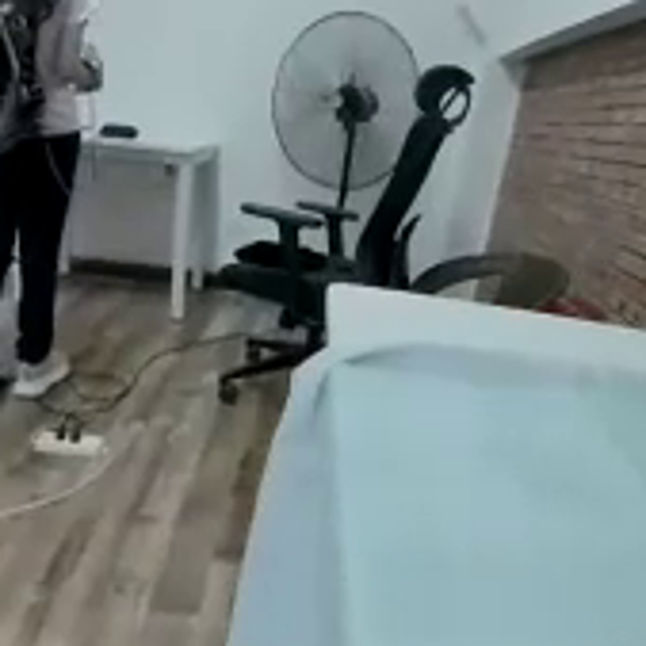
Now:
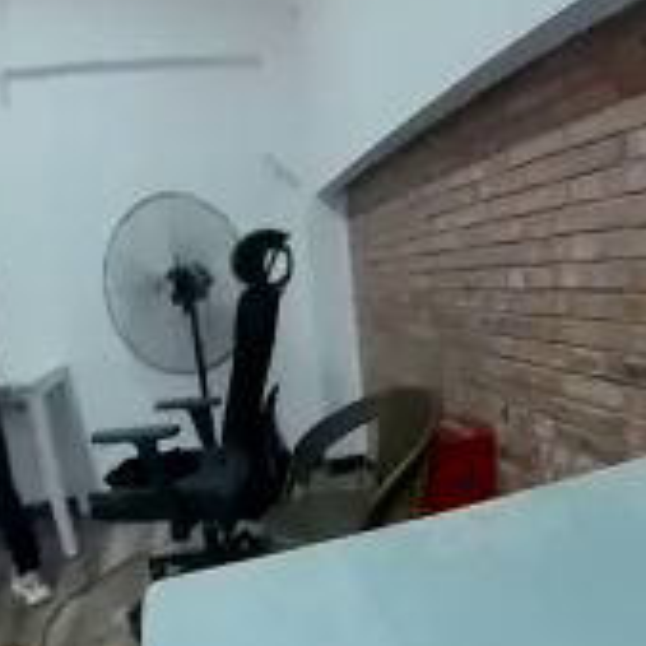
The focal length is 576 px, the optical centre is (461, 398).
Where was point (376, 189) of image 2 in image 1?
[560, 68]
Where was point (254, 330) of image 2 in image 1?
[414, 159]
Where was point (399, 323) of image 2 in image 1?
[543, 199]
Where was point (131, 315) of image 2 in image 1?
[293, 116]
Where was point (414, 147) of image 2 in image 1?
[614, 38]
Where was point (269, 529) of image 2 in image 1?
hidden
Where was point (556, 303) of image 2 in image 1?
out of view
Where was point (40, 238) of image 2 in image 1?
[226, 25]
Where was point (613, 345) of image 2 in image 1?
out of view
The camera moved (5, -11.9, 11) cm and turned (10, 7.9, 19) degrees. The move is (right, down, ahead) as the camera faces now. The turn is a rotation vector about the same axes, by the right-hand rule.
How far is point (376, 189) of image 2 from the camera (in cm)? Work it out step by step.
Match in image 1: (560, 68)
Lens distortion: too large to triangulate
Depth ~ 231.5 cm
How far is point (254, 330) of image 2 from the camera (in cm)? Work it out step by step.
Match in image 1: (414, 159)
Lens distortion: too large to triangulate
Depth ~ 156.4 cm
